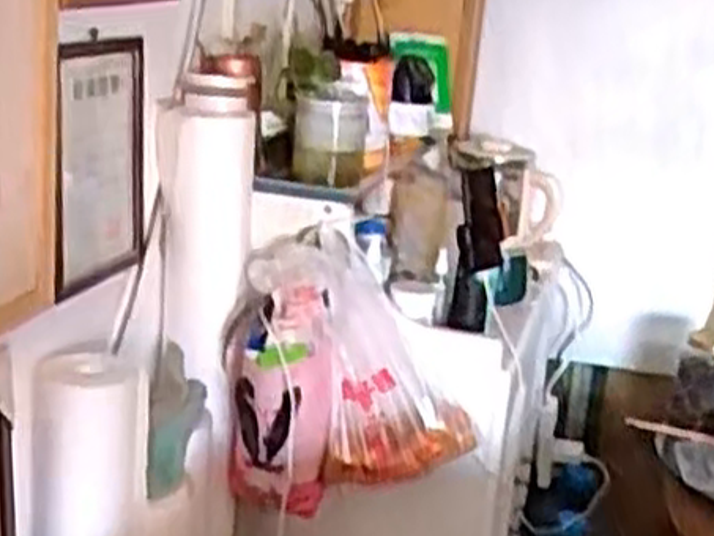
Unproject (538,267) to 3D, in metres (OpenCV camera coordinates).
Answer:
(0.336, -0.001, 2.139)

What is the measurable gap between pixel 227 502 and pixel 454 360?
38.6cm

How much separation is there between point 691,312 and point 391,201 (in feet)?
2.482

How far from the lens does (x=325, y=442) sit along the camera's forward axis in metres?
1.604

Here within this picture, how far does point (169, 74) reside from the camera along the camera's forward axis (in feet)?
5.256

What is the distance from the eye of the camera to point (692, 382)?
6.987 ft

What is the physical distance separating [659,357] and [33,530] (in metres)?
1.394

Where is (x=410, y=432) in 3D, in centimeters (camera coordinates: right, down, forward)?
(7.4, 22.9, 160.2)

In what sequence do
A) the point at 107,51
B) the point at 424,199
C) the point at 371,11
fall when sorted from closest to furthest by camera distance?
the point at 107,51, the point at 424,199, the point at 371,11

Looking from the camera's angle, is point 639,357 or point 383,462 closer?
point 383,462

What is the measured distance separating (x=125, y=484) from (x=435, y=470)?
44.9cm

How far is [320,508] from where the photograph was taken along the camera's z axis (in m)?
1.682

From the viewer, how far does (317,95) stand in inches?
65.22

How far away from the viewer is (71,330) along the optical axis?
1516 millimetres

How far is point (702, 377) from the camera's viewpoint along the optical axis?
6.922 ft

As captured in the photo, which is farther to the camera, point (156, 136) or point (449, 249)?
point (449, 249)

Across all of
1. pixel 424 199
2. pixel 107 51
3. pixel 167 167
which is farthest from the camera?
pixel 424 199

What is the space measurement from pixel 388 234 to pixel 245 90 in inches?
15.44

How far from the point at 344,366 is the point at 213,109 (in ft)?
1.297

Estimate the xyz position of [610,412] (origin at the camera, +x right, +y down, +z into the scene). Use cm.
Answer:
(53.4, 30.3, 241.4)

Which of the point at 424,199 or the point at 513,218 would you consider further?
the point at 513,218

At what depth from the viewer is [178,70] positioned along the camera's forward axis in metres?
1.607

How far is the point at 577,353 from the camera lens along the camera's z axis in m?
2.374
